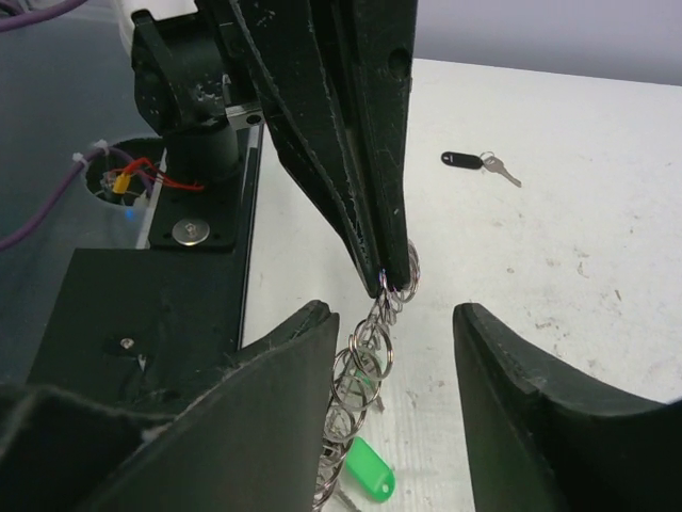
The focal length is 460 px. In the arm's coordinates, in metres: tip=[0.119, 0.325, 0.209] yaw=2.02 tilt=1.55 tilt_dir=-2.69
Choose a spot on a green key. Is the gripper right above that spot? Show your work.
Green key: pixel (367, 466)
Spot straight below the gripper: (376, 367)
Error right in the picture ≈ 0.014 m
Error up in the picture ≈ 0.004 m
Picture right, in the arm's axes = (cos(yaw), sin(yaw)) = (cos(2.02), sin(2.02)) = (-0.434, 0.901)
Picture up, in the arm's axes = (-sin(yaw), cos(yaw)) = (-0.901, -0.434)
Move = error right * picture right + error up * picture up = 0.014 * (-0.434, 0.901) + 0.004 * (-0.901, -0.434) = (-0.010, 0.011) m
Target = tip + move = (0.119, 0.325) + (-0.010, 0.011) = (0.109, 0.336) m
Length of the move = sqrt((-0.010)^2 + 0.011^2) = 0.015 m
Lined up (within 0.02 m)? 0.015 < 0.02, so yes
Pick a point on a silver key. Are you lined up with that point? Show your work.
Silver key: pixel (491, 162)
Spot straight below the gripper: (376, 367)
Error right in the picture ≈ 0.144 m
Error up in the picture ≈ 0.342 m
Picture right, in the arm's axes = (cos(yaw), sin(yaw)) = (cos(2.02), sin(2.02)) = (-0.434, 0.901)
Picture up, in the arm's axes = (-sin(yaw), cos(yaw)) = (-0.901, -0.434)
Move = error right * picture right + error up * picture up = 0.144 * (-0.434, 0.901) + 0.342 * (-0.901, -0.434) = (-0.371, -0.019) m
Target = tip + move = (0.119, 0.325) + (-0.371, -0.019) = (-0.252, 0.306) m
Length of the move = sqrt((-0.371)^2 + (-0.019)^2) = 0.371 m
Lined up (within 0.02 m)? 0.371 >= 0.02, so no
